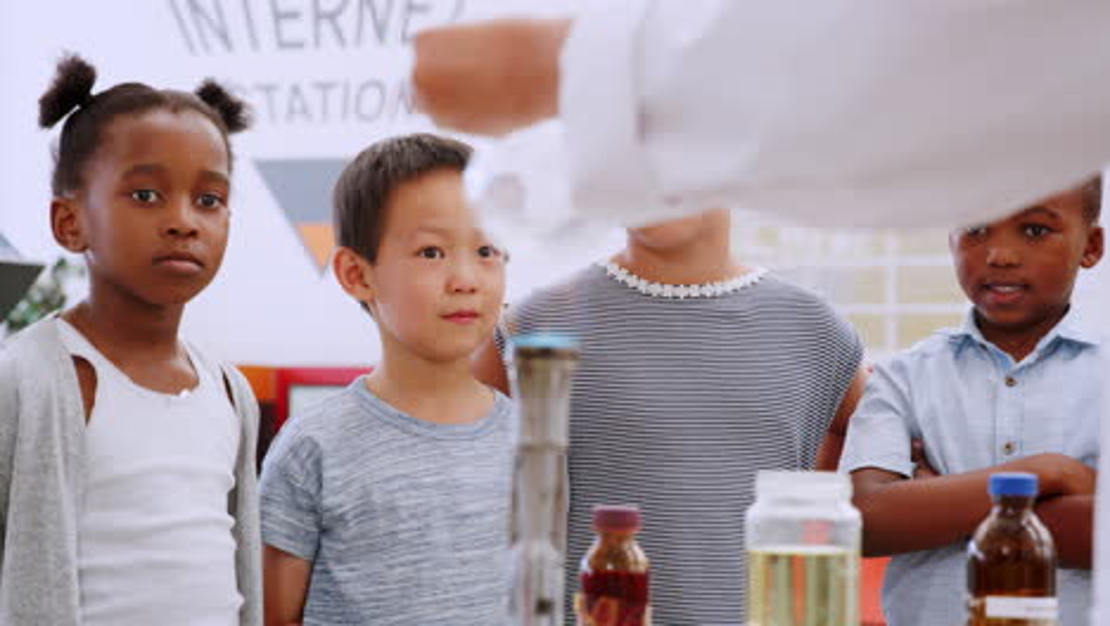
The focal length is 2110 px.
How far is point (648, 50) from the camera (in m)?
1.204
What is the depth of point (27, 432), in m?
1.823
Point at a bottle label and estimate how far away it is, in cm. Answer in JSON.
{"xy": [1021, 608], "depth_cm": 138.1}
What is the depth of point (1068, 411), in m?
1.902
